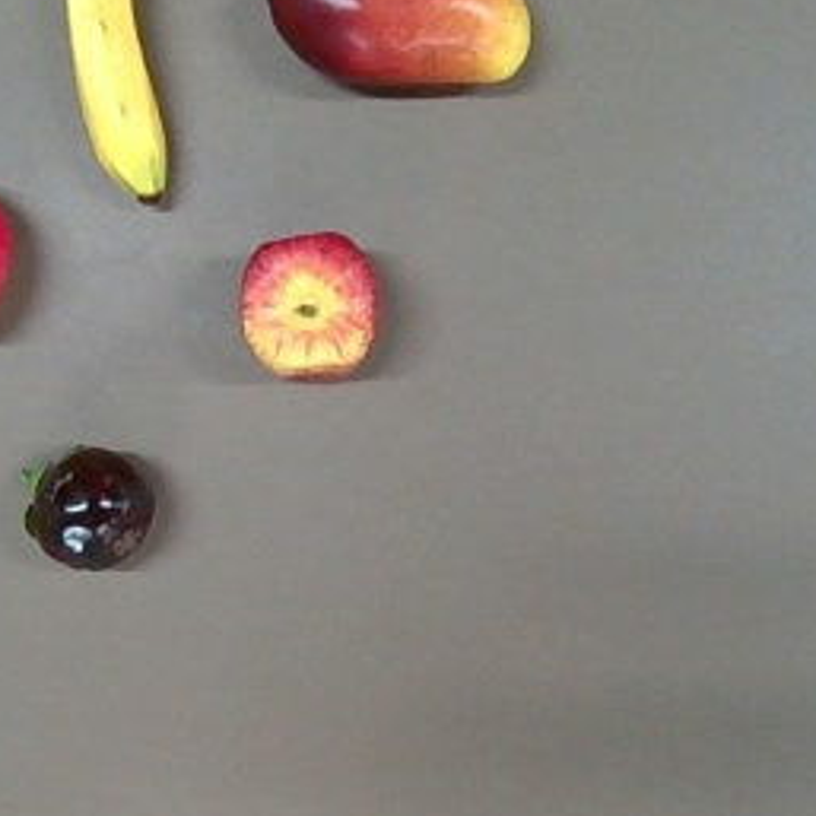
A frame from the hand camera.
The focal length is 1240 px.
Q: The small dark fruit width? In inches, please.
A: Looks like 2.4 in.
